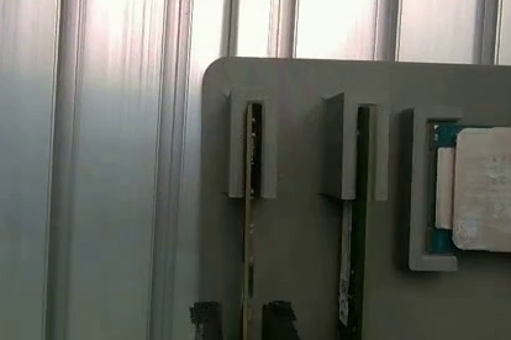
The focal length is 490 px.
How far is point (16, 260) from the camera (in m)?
0.18
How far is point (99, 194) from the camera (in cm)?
18.4
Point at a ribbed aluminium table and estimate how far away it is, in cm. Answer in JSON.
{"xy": [8, 113], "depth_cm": 18.2}
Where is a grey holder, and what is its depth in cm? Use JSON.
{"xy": [348, 150], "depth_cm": 15.7}
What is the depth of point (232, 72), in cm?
17.8
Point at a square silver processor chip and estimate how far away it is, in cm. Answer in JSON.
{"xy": [507, 190], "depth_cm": 16.7}
